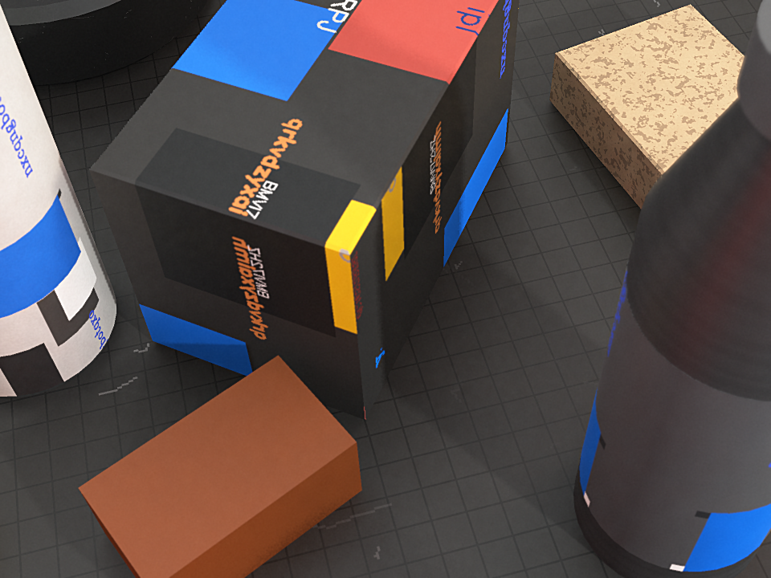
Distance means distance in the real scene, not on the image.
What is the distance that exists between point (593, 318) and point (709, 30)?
0.378 feet

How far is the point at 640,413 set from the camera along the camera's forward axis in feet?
0.711

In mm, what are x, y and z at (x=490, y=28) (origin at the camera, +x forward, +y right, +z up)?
(293, 29, 72)

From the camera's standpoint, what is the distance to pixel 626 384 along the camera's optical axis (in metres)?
0.218

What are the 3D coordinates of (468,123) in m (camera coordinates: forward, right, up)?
(0.304, 0.024, 0.047)

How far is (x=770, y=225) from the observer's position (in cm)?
16.9

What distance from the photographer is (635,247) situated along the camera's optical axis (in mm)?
199

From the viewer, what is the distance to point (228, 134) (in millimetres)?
263

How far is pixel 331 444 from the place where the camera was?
266mm

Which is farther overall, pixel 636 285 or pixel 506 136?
pixel 506 136

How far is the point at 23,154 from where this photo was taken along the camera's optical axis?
0.250m

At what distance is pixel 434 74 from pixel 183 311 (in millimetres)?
95

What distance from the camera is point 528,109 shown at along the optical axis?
14.69 inches

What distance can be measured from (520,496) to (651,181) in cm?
11.0

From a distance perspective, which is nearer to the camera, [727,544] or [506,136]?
[727,544]

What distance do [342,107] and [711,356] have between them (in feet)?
0.393

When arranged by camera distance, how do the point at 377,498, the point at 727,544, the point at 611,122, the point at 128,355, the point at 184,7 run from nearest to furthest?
the point at 727,544, the point at 377,498, the point at 128,355, the point at 611,122, the point at 184,7
